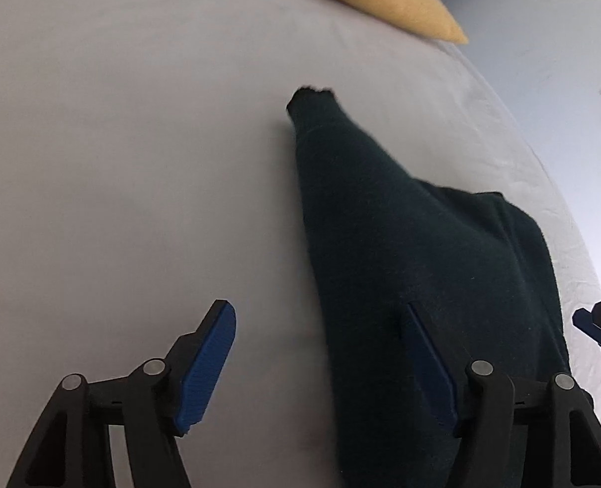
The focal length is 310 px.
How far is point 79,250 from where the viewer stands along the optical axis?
17.5cm

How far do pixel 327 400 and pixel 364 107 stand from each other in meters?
0.362

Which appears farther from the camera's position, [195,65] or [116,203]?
[195,65]

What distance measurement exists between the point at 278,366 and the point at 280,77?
33.1 cm

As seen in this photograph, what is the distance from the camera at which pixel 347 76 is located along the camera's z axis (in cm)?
41.9

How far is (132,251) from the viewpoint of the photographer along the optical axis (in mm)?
192

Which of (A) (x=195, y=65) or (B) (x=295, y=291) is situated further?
(A) (x=195, y=65)

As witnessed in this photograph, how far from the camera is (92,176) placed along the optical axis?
0.660 feet

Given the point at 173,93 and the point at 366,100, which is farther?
the point at 366,100

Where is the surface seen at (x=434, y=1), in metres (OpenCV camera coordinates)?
(0.327, -0.604, 0.541)

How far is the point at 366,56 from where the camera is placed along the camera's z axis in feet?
1.595

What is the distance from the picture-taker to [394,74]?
0.494 metres

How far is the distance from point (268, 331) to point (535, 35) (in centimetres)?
191.5

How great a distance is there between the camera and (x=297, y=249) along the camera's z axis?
244 mm

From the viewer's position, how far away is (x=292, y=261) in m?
0.237

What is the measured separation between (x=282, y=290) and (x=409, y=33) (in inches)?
32.48

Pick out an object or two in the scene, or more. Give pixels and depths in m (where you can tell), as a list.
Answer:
- dark green sweater (426, 284)
- white bed (103, 155): 0.213 m

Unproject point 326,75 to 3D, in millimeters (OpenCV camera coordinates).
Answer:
(36, -240, 396)
